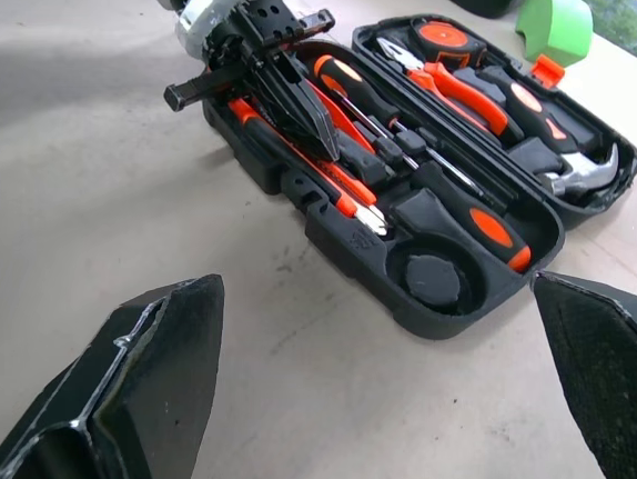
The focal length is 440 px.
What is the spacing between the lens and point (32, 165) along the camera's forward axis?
258mm

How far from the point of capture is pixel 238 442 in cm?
18.9

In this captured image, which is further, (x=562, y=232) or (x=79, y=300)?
(x=562, y=232)

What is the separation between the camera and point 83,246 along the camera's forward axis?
0.762 ft

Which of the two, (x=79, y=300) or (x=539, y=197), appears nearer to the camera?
(x=79, y=300)

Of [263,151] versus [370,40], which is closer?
[263,151]

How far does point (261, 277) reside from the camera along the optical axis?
0.24m

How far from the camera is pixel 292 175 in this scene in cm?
25.9

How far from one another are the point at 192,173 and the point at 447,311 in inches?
6.90

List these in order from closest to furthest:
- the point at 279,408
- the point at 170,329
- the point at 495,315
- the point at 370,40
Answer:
1. the point at 170,329
2. the point at 279,408
3. the point at 495,315
4. the point at 370,40

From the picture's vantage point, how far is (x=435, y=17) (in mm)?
413

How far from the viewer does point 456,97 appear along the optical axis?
0.36 m

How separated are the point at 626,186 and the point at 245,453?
324 millimetres

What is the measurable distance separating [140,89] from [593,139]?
36.3cm

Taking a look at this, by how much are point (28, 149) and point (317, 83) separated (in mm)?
202

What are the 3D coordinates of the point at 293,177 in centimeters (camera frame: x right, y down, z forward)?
(-1.5, -3.6, 25.8)

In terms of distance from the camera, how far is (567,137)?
345mm

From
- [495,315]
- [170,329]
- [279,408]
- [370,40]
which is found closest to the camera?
[170,329]

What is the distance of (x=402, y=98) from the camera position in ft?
1.11

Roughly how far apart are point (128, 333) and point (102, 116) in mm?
271

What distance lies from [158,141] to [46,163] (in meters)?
0.07

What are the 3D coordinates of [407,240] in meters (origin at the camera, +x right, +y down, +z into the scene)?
(0.053, 0.001, 0.257)

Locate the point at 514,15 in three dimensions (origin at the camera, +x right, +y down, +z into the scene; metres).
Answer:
(0.241, -0.276, 0.529)
